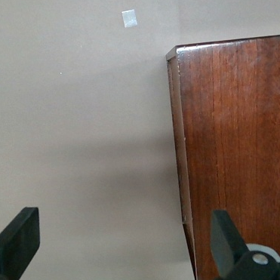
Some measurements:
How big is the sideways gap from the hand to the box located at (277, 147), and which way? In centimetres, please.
17 centimeters to the right.
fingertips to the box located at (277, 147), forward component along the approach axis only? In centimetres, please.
20 centimeters more.
